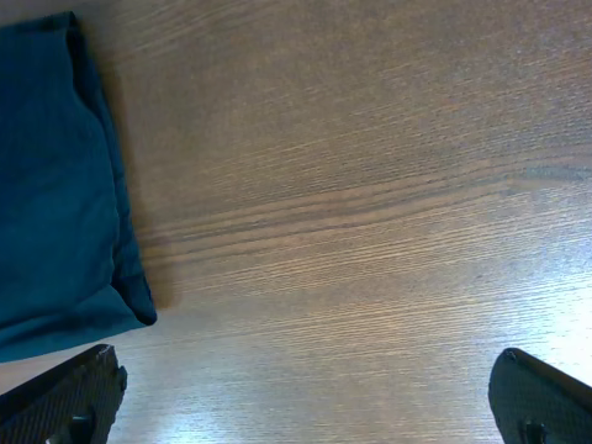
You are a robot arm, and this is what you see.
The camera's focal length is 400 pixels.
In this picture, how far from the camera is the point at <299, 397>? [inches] 13 inches
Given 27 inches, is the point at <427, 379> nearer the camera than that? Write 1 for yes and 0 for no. 1
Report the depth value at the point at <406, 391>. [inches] 12 inches
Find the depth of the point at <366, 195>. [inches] 12 inches
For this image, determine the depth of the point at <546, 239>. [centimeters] 27 centimeters
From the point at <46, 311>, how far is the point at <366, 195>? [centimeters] 31 centimeters
